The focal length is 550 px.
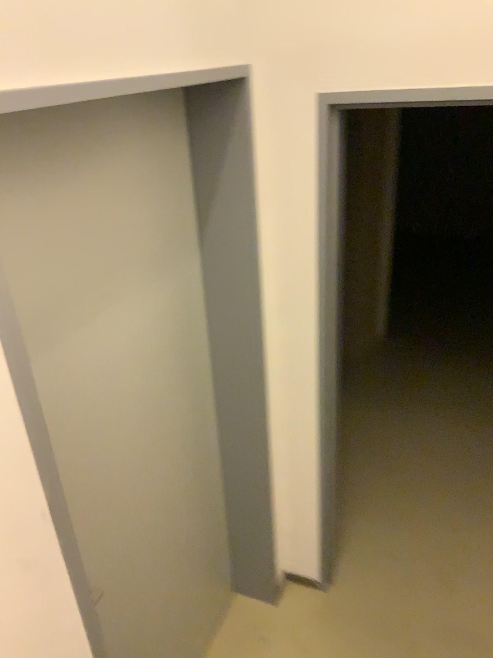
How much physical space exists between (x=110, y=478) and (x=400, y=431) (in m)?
2.38

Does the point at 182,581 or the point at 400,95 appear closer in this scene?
the point at 400,95

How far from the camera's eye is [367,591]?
7.93ft

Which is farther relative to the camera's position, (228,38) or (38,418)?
(228,38)

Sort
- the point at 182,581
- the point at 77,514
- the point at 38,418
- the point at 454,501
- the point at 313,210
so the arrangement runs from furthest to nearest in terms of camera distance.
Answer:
the point at 454,501 > the point at 182,581 > the point at 313,210 > the point at 77,514 > the point at 38,418

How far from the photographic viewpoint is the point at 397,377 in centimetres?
396

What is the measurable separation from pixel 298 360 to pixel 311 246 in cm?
43

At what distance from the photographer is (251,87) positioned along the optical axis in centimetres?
159

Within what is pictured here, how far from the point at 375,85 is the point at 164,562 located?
158 cm

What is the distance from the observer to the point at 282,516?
2.33 m

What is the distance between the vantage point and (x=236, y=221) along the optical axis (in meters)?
1.69

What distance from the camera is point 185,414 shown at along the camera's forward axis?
5.94 feet

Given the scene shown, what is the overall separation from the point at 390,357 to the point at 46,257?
11.3 feet

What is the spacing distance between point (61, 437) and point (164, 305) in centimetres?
49

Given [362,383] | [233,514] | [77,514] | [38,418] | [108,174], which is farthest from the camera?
[362,383]

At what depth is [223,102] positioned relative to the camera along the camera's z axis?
5.05 feet

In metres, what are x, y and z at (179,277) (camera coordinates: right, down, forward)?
(-0.20, -0.14, 1.69)

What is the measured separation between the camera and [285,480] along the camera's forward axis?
225 centimetres

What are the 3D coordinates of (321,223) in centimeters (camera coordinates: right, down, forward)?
(24, -31, 172)

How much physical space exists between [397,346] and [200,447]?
2.78 metres

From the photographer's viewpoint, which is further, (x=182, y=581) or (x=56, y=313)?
(x=182, y=581)

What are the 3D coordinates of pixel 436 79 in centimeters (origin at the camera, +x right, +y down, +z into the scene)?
(50, -63, 143)

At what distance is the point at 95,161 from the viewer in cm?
124
